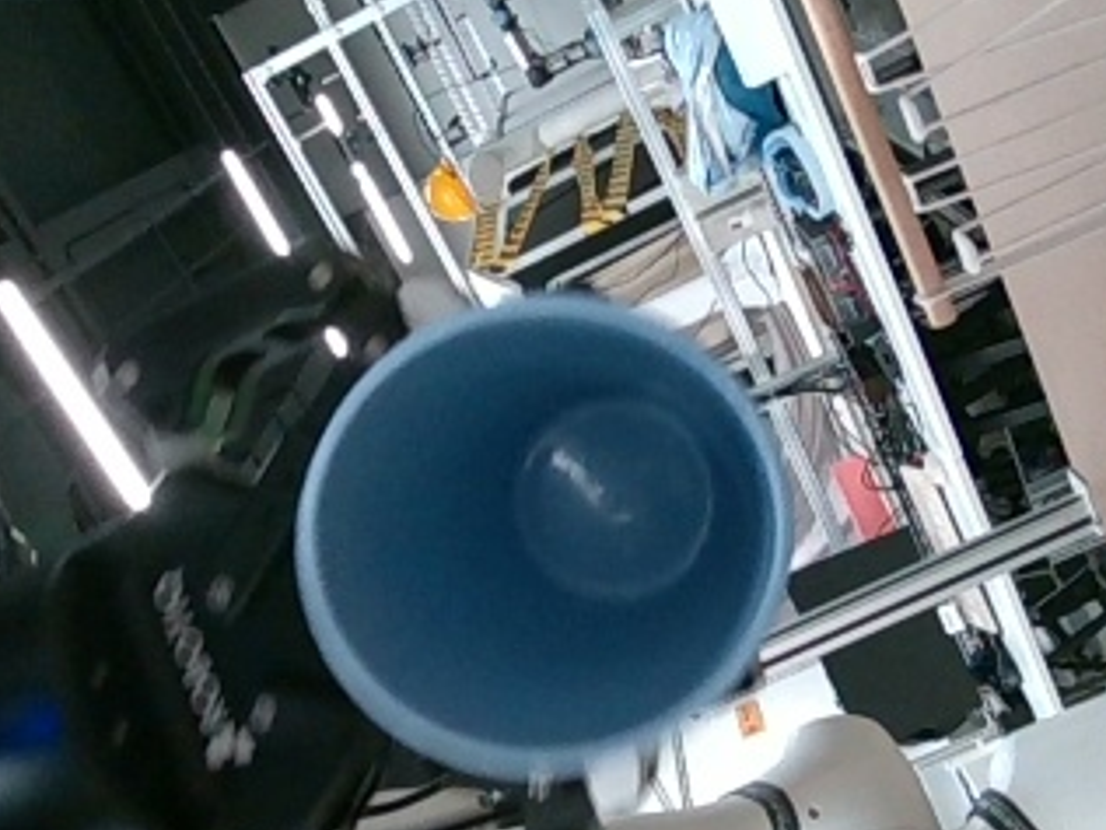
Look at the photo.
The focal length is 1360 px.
- required jaw opening for the light-blue cup (centimetres): 7.2
